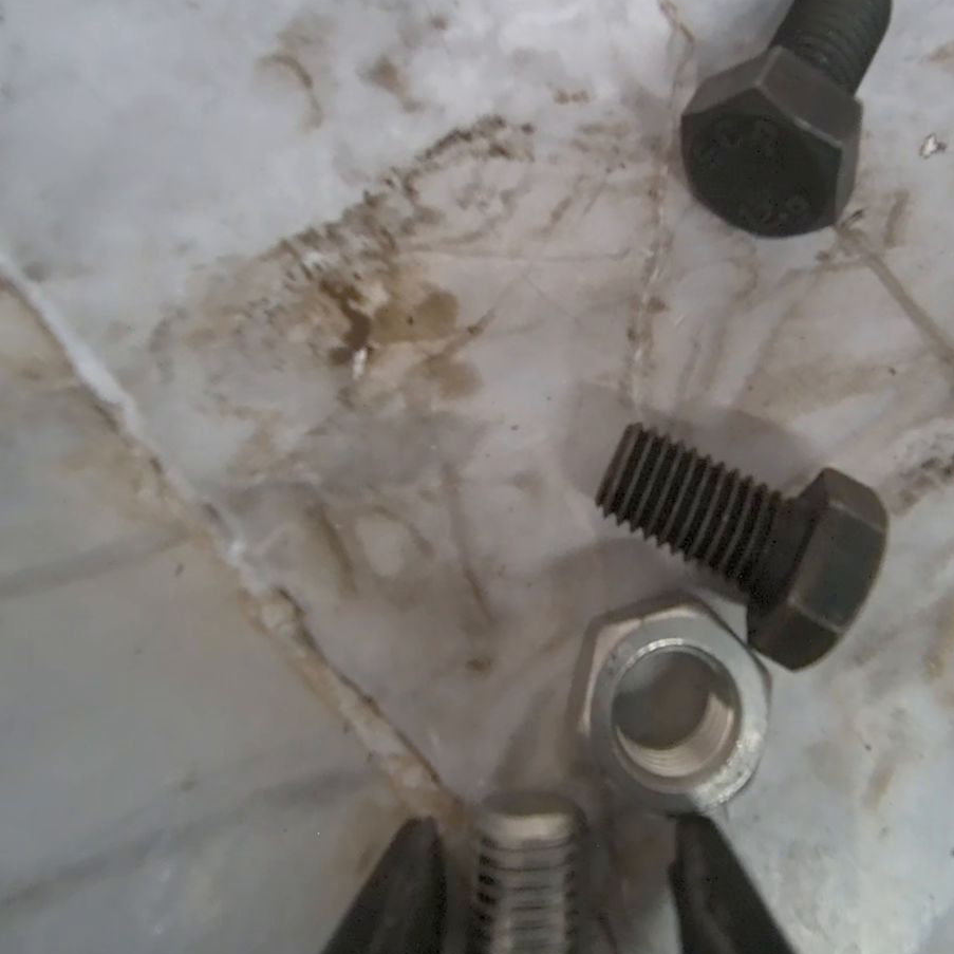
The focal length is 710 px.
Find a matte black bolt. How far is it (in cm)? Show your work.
Position in the image: (797, 552)
Edges: (609, 467), (867, 596)
Span in pixels = √((867 - 609)² + (596 - 467)²) = 288 px
Real span ≈ 3.3 cm
Distance from the camera = focal length · real span / span in pixels = 710 · 3.3 / 288 = 8.1 cm
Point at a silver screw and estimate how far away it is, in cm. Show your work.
Position in the image: (528, 829)
Edges: (472, 924), (582, 930)
Span in pixels = √((582 - 472)² + (930 - 924)²) = 110 px
Real span ≈ 1.4 cm
Distance from the camera = focal length · real span / span in pixels = 710 · 1.4 / 110 = 9.0 cm
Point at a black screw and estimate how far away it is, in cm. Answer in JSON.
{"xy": [775, 116], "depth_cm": 8.5}
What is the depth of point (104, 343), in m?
0.094
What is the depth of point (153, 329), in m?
0.095
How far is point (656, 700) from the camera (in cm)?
9.9
